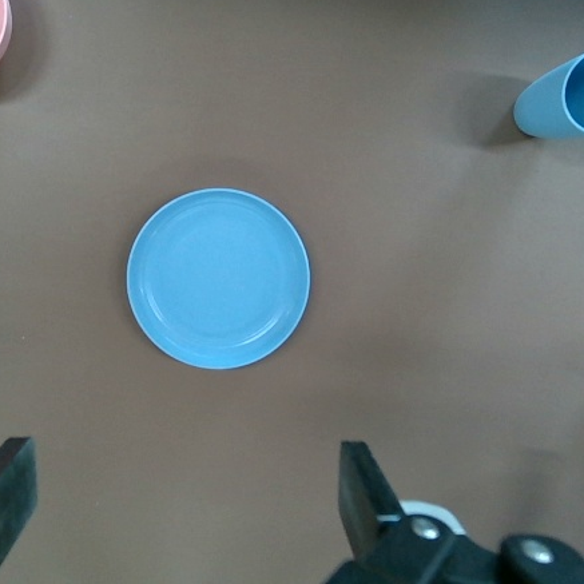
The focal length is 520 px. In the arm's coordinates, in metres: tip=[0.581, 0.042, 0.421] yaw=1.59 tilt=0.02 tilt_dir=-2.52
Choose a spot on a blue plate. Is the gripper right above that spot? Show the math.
Blue plate: pixel (217, 278)
Spot straight below the gripper: (218, 281)
Error right in the picture ~ -0.001 m
Error up in the picture ~ 0.004 m
Picture right, in the arm's axes = (cos(yaw), sin(yaw)) = (cos(1.59), sin(1.59)) = (-0.019, 1.000)
Picture up, in the arm's axes = (-sin(yaw), cos(yaw)) = (-1.000, -0.019)
Move = error right * picture right + error up * picture up = -0.001 * (-0.019, 1.000) + 0.004 * (-1.000, -0.019) = (-0.004, -0.001) m
Goal = tip + move = (0.581, 0.042) + (-0.004, -0.001) = (0.577, 0.041) m
Length of the move = sqrt((-0.004)**2 + (-0.001)**2) = 0.004 m
Lined up (within 0.02 m)? 0.004 < 0.02, so yes
